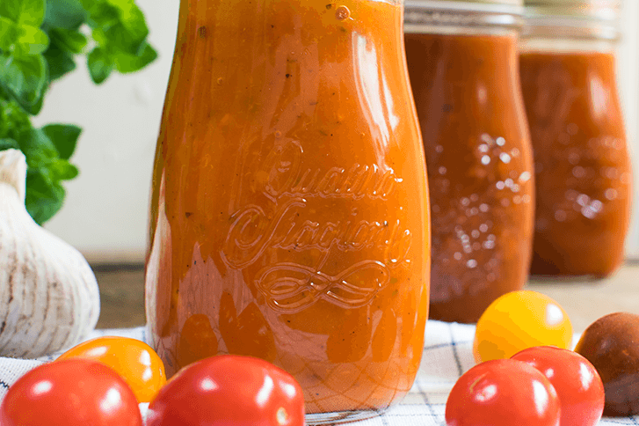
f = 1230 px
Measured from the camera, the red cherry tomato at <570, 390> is 30.7 centimetres away.
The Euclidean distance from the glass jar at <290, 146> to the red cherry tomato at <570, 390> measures 9.3 centimetres.
